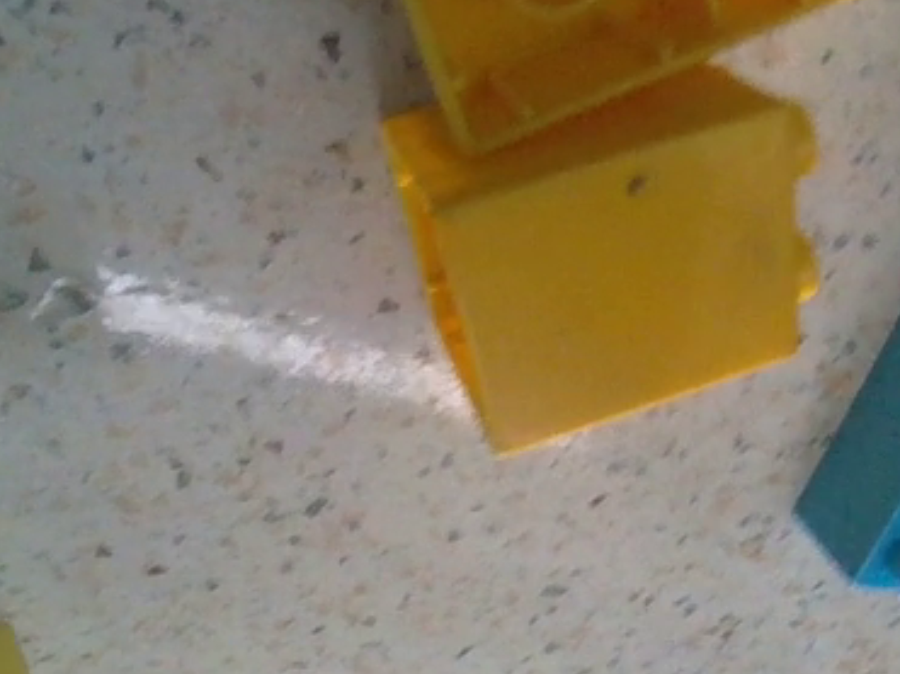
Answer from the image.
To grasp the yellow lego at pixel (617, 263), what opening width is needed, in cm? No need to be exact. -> 3
